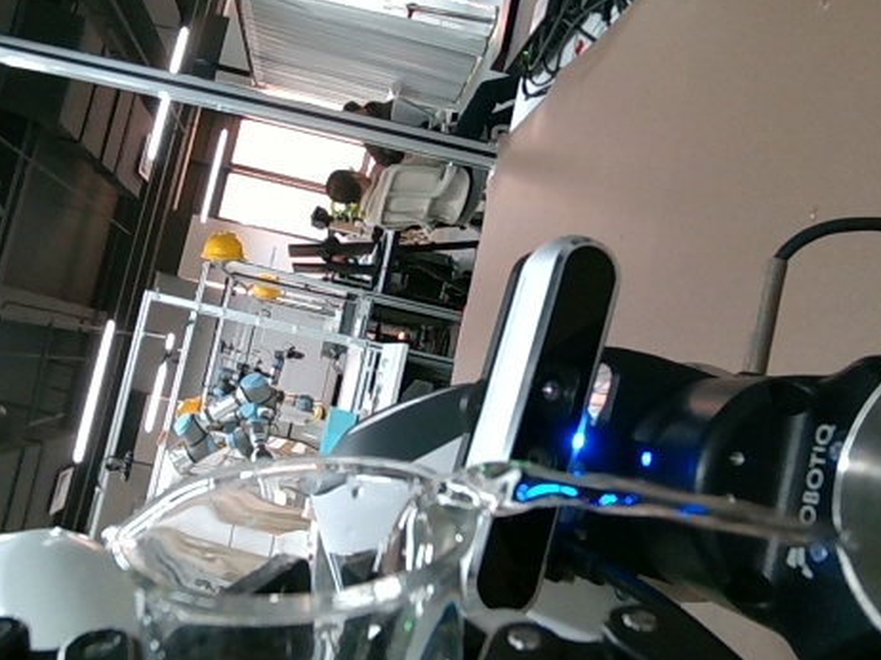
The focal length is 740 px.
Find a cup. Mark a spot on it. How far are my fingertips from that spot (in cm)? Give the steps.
Where the fingertips would meet: pixel (331, 567), depth ≈ 16.4 cm
Cup: pixel (334, 659), depth ≈ 10.3 cm
Forward = object depth - fingertip depth = 10.3 - 16.4 = -6.1 cm
Right of the fingertips ≈ 0.4 cm
Down from the fingertips ≈ -0.9 cm
Total distance = √(forward² + right² + down²) = √((-6.1)² + 0.4² + (-0.9)²) = 6.2 cm
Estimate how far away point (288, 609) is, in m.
0.101
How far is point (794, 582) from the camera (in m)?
0.161
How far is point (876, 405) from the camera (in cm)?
14.9
